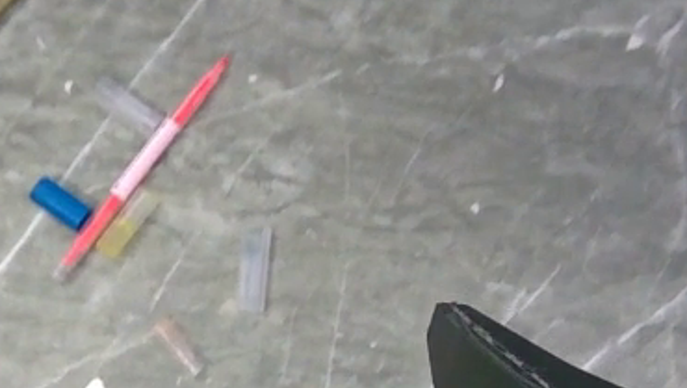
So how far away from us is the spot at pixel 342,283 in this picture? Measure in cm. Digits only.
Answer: 41.9
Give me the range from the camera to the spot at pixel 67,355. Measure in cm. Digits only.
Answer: 40.2
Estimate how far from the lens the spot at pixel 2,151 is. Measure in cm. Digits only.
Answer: 41.2
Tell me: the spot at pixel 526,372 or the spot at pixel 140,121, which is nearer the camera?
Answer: spot at pixel 526,372
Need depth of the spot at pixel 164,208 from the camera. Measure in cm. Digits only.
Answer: 41.6
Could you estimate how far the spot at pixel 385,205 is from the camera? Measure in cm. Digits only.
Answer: 42.6
